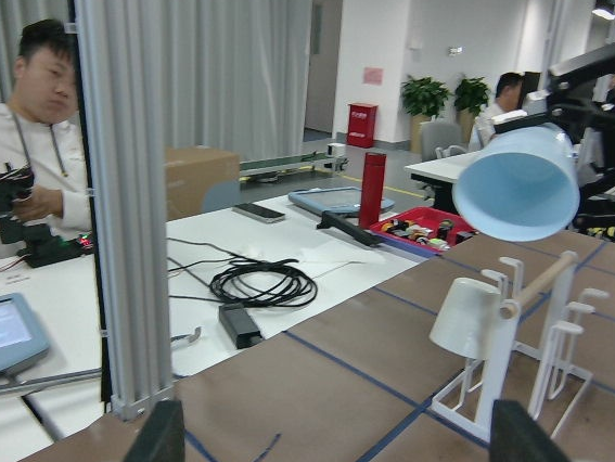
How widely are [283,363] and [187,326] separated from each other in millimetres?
278

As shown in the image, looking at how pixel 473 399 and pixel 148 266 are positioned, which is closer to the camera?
pixel 148 266

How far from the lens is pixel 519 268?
69.8 centimetres

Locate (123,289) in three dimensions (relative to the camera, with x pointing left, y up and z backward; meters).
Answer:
(0.185, -0.058, -0.503)

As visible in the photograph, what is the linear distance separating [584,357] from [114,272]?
695mm

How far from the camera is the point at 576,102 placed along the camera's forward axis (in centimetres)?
37.5

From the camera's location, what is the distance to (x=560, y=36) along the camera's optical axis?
1253mm

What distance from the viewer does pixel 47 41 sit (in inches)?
52.77

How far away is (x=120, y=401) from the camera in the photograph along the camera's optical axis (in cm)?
55.3

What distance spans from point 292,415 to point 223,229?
2.721ft

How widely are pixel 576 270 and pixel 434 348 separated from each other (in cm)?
52.4

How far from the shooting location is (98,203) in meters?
0.480

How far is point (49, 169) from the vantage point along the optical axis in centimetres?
137.8

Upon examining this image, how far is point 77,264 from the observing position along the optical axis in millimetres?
1105

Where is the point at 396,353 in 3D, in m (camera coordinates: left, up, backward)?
(-0.132, -0.181, -0.747)

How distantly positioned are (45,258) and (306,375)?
71.8 centimetres

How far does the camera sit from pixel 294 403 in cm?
62.3

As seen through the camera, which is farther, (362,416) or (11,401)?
(11,401)

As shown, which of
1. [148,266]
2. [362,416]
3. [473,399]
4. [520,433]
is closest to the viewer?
[520,433]

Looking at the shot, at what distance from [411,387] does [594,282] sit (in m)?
0.599

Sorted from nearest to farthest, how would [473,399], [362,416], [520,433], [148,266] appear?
[520,433], [148,266], [362,416], [473,399]

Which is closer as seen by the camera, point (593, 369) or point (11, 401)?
point (11, 401)

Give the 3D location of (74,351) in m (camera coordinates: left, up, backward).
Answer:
(0.376, -0.195, -0.809)
